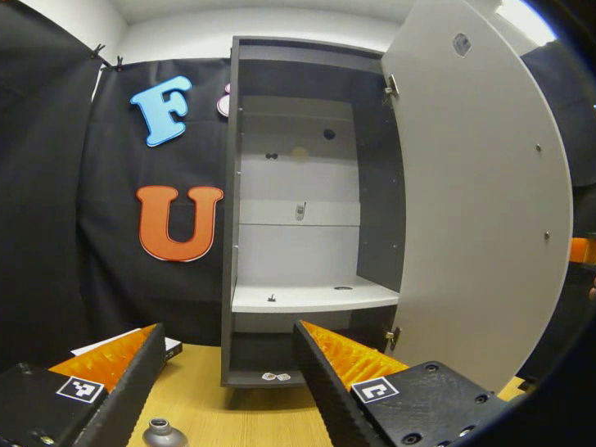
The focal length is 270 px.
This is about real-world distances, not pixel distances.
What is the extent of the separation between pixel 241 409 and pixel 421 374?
0.596 meters

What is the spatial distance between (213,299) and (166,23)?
2.103 m

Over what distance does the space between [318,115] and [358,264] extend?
521mm

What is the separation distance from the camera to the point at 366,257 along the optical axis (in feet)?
2.339

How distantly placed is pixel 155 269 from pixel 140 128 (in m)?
0.640

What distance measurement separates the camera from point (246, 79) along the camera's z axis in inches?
23.06

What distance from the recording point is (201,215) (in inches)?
32.97

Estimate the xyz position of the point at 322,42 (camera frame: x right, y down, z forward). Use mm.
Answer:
(91, -470, 479)

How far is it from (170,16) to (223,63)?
1.150m

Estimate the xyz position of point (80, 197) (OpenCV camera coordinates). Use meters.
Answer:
(-0.765, -0.098, 0.694)

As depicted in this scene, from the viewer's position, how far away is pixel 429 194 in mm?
437

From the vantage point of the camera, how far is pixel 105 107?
75.5cm

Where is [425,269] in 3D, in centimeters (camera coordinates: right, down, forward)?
(23.9, 9.6, 43.8)

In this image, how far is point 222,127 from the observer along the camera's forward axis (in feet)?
3.002

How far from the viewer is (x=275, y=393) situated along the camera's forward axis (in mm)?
548

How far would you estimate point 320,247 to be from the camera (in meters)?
0.746

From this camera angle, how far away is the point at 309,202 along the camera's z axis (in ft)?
2.424

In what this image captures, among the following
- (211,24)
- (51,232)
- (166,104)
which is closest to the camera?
(51,232)

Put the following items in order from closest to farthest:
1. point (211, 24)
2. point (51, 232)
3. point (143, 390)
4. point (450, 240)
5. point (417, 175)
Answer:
point (143, 390)
point (450, 240)
point (417, 175)
point (51, 232)
point (211, 24)

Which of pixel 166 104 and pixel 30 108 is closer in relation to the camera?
pixel 30 108

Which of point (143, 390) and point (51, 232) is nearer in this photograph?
point (143, 390)

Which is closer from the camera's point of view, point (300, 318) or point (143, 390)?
point (143, 390)

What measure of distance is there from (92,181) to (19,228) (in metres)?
0.348
